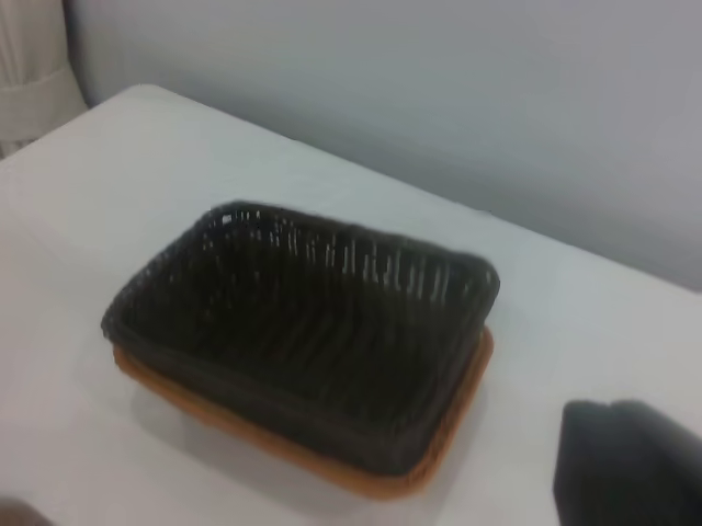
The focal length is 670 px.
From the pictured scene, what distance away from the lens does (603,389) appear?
0.63m

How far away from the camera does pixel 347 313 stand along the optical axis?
66.7 centimetres

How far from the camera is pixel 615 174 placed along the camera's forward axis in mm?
744

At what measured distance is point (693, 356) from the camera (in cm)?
66.3

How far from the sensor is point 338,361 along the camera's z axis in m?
0.65

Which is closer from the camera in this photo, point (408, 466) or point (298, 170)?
point (408, 466)

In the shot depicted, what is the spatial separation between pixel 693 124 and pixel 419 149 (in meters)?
0.32

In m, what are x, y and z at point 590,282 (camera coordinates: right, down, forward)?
(0.266, 0.015, 0.727)

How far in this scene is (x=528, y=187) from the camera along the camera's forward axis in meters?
0.82

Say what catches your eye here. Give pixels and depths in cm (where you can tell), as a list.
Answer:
- black basket [308, 318]: 68.2 cm
- pale curtain [33, 66]

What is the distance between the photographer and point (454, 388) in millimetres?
515

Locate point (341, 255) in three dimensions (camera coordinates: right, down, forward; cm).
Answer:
(-0.3, -1.2, 63.0)

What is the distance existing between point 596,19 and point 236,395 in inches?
19.20

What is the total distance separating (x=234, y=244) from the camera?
667mm

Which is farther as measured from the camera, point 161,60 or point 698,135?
point 161,60

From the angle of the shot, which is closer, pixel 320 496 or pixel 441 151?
pixel 320 496

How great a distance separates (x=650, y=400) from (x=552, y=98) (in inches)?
12.91

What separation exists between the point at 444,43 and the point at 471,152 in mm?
142
